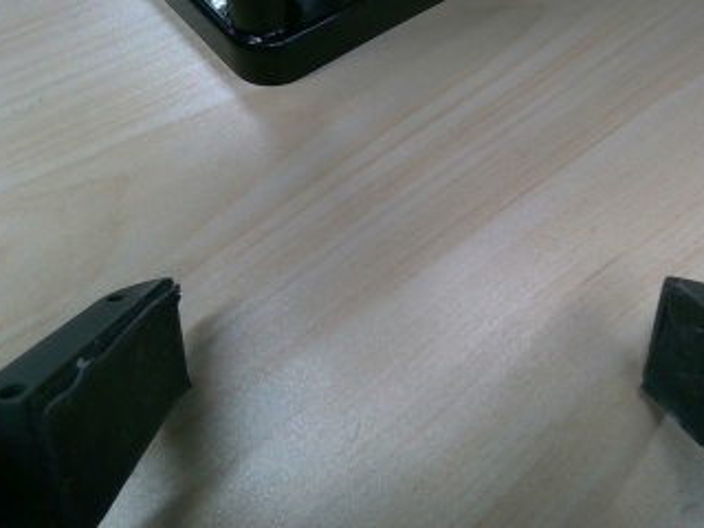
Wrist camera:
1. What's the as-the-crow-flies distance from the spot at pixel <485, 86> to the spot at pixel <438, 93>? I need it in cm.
The straight-line distance between the spot at pixel <485, 86> and the spot at pixel <438, 93> is 1.3 cm.
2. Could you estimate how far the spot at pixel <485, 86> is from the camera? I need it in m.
The spot at pixel <485, 86> is at a depth of 0.133 m.
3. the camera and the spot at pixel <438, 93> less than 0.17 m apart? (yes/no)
yes
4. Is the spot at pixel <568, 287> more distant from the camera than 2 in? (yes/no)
yes
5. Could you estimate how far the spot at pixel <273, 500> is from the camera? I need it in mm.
The spot at pixel <273, 500> appears at a camera distance of 90 mm.
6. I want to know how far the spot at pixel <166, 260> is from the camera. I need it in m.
In camera coordinates, the spot at pixel <166, 260> has a depth of 0.112 m.
